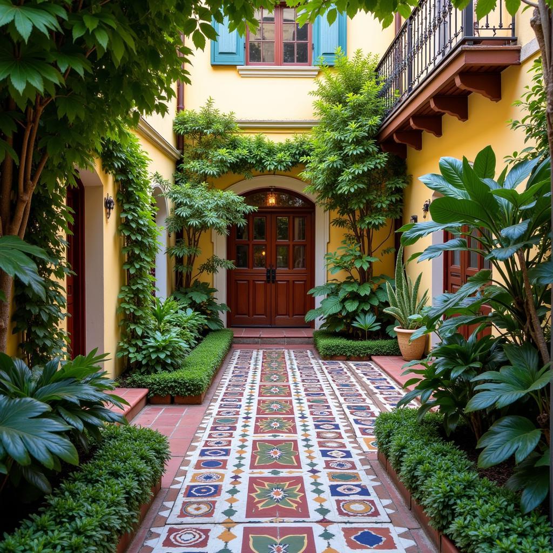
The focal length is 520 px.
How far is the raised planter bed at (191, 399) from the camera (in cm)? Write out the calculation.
Opposite edges: (172, 402), (204, 398)
Physical size ≈ 33.8 cm
Size in pixels = √((204 − 172)² + (402 − 398)²) = 32 px
Distance = focal length × physical size / size in pixels = 520 × 33.8 / 32 = 549.2 cm
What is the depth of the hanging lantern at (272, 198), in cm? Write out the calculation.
Opposite edges: (272, 188), (271, 206)
Physical size ≈ 35.1 cm
Size in pixels = √((272 − 271)² + (206 − 188)²) = 18 px
Distance = focal length × physical size / size in pixels = 520 × 35.1 / 18 = 1014.0 cm
